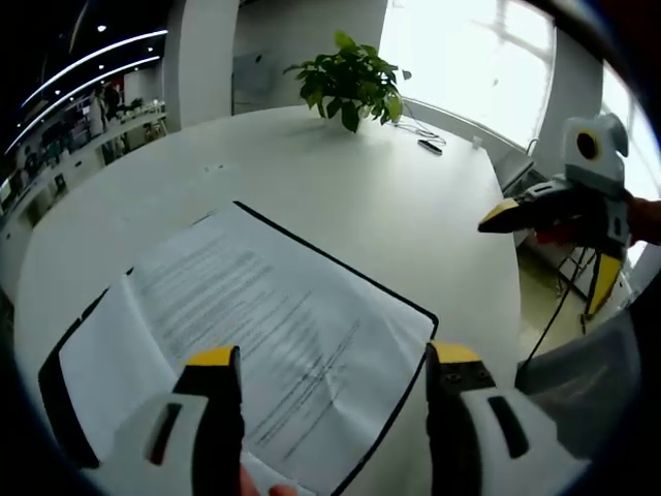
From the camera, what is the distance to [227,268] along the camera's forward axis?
20.7 cm

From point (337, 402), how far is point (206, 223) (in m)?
0.257

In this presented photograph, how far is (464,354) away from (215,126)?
95.1 centimetres

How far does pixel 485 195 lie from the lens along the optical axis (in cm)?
48.9

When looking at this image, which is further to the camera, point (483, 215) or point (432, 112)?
point (432, 112)

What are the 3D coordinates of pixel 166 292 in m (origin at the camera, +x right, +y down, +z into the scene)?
(-0.168, 0.045, 0.169)

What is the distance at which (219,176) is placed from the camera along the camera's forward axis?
0.365 metres

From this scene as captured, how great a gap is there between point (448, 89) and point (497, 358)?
2.315 m

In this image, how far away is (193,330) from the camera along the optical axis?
151 mm

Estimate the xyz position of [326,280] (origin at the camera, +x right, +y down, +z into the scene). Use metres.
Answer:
(-0.006, 0.031, 0.212)

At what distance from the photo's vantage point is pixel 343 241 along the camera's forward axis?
0.271m

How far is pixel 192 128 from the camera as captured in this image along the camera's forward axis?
0.667 metres

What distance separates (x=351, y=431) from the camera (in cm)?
11.4

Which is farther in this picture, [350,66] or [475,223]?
[350,66]

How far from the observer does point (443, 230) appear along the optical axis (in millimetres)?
320

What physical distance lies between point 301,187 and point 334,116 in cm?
39.8

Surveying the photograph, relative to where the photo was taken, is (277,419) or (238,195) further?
(238,195)
